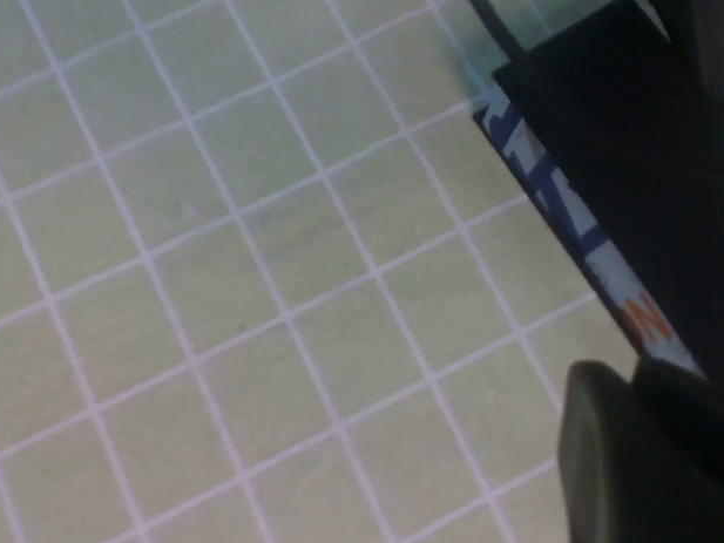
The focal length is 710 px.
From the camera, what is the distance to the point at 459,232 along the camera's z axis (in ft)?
0.97

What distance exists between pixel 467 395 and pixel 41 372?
16.7cm

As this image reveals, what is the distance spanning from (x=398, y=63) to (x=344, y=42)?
2.7cm

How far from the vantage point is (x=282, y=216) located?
11.80 inches

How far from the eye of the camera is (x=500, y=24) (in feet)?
1.08

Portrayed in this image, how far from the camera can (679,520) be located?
0.07 metres

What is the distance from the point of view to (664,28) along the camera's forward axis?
277mm

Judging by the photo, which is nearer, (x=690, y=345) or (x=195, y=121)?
(x=690, y=345)

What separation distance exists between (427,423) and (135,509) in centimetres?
11.4

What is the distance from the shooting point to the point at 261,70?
323mm

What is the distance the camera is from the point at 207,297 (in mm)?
290

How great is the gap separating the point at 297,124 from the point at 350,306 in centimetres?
8.6

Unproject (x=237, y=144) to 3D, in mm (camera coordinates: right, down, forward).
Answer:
(-54, -55, 309)

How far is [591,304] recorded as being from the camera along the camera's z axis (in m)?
0.29

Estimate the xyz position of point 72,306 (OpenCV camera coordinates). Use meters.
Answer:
(-0.116, 0.014, 0.285)

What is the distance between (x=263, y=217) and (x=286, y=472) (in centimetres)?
10.4

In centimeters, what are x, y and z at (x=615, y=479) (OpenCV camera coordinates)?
(2.7, 2.2, 7.5)

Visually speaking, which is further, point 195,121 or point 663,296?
point 195,121

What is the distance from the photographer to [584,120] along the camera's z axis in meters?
0.27
